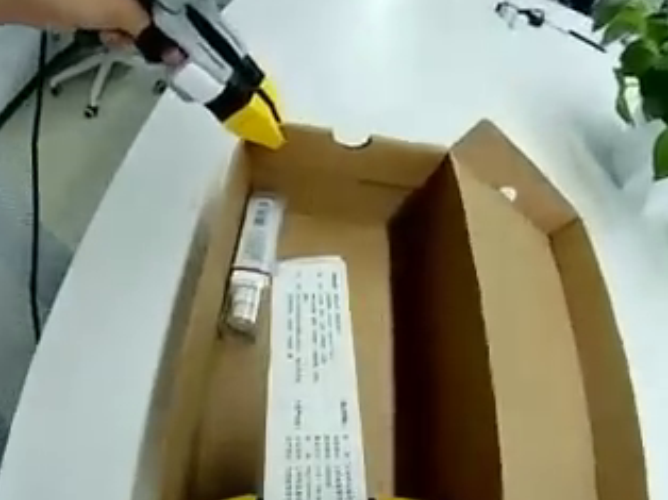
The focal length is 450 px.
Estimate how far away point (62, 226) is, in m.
1.288
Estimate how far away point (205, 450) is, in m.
0.263
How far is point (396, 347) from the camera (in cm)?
32.0
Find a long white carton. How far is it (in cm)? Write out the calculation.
Pixel: (318, 422)
Opposite edges: (267, 423), (361, 426)
Size in pixels = sqrt((361 - 267)^2 + (426 - 423)^2) = 94 px
True size: about 2.6 cm
Depth = focal length * true size / size in pixels = 450 * 2.6 / 94 = 12.4 cm
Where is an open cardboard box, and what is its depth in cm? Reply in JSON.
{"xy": [528, 375], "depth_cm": 24.8}
